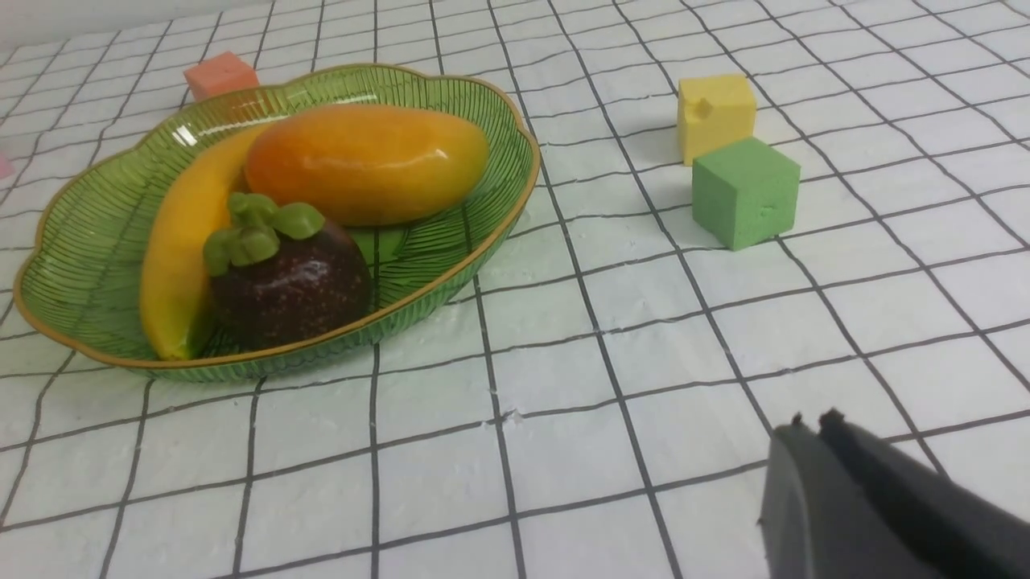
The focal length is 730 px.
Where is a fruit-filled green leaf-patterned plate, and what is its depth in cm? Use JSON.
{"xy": [76, 284], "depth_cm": 35.5}
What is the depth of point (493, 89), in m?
0.41
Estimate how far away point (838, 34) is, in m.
0.49
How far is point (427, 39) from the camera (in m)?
0.58
